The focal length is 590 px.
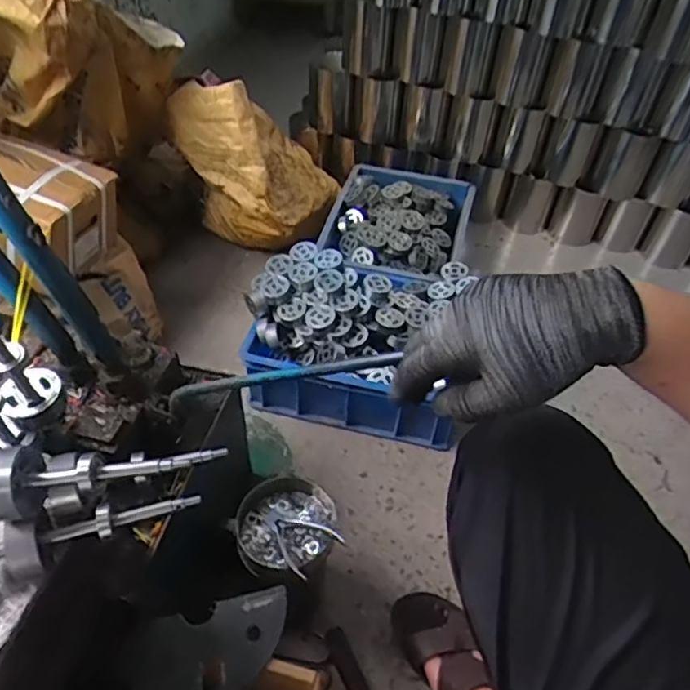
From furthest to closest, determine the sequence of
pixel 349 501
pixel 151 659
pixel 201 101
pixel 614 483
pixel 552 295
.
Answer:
pixel 201 101 > pixel 349 501 > pixel 151 659 > pixel 614 483 > pixel 552 295

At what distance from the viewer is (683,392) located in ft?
1.28

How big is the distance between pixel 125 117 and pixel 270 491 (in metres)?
0.82

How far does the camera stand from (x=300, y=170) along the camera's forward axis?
57.79 inches

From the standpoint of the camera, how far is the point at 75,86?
107.6cm

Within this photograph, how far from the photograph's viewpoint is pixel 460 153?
1.54m

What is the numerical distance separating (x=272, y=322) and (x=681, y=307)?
30.98 inches

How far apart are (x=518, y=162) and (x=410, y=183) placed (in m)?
0.39

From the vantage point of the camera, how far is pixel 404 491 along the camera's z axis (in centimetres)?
105.1

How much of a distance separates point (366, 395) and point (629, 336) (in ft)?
2.38

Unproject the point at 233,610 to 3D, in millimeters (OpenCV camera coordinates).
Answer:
(-128, 305, 680)

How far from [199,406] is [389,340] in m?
0.40

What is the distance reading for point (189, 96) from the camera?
1168 millimetres

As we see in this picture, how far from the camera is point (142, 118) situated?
1.21m

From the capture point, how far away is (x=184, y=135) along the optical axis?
1242 mm

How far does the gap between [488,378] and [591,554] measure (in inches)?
8.81

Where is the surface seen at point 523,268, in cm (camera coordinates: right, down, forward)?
(46.2, -19.9, 153.8)

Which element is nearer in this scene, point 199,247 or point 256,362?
point 256,362

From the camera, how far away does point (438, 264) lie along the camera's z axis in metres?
1.30

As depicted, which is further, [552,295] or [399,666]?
[399,666]

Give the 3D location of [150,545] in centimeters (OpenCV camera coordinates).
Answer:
(-22.1, 22.8, 67.4)

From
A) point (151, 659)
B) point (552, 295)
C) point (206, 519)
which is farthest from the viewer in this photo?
point (206, 519)

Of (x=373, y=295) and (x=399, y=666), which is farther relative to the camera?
(x=373, y=295)
